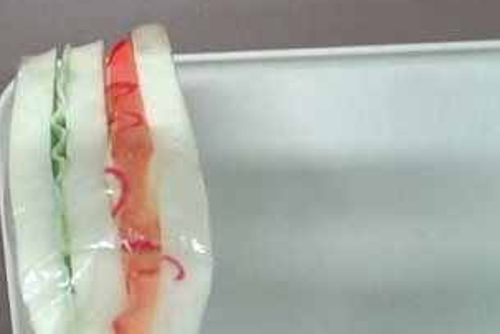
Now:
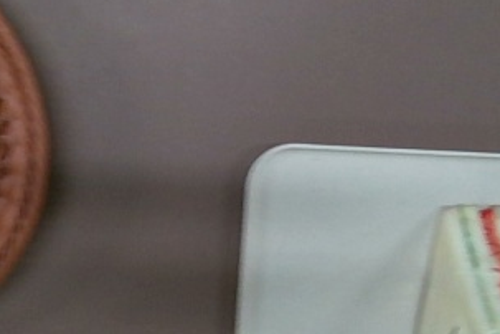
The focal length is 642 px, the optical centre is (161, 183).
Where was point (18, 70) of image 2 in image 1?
out of view
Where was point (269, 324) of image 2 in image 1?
out of view
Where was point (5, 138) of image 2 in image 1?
out of view
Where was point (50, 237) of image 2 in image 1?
out of view
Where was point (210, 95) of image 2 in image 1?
out of view
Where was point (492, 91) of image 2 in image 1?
out of view
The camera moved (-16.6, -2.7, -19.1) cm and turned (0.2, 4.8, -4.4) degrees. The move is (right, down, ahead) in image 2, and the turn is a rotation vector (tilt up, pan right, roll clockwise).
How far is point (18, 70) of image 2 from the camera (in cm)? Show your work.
In image 1: out of view, so can't triangulate
Estimated depth ≈ 41.9 cm
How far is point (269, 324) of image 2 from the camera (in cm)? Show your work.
In image 1: out of view, so can't triangulate
Estimated depth ≈ 51.2 cm
